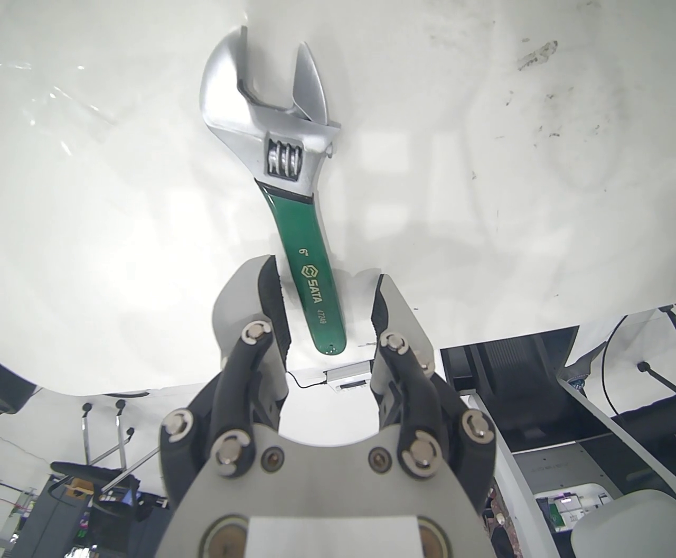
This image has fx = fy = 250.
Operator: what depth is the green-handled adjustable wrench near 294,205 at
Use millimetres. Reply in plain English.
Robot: Along the camera's viewing axis, the green-handled adjustable wrench near 294,205 is 98 millimetres out.
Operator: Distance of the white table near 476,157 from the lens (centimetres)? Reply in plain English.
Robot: The white table near 476,157 has a depth from the camera of 9.1 centimetres.
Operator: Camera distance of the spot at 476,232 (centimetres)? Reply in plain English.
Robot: From where the picture was taken, the spot at 476,232 is about 11.1 centimetres away.
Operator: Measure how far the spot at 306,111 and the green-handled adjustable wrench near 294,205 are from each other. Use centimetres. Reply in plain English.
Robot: Straight-line distance, the spot at 306,111 to the green-handled adjustable wrench near 294,205: 3.2 centimetres.
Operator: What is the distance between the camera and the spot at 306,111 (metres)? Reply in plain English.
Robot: Looking through the camera, the spot at 306,111 is about 0.079 metres away.
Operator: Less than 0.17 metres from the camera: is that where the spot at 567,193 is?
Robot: Yep
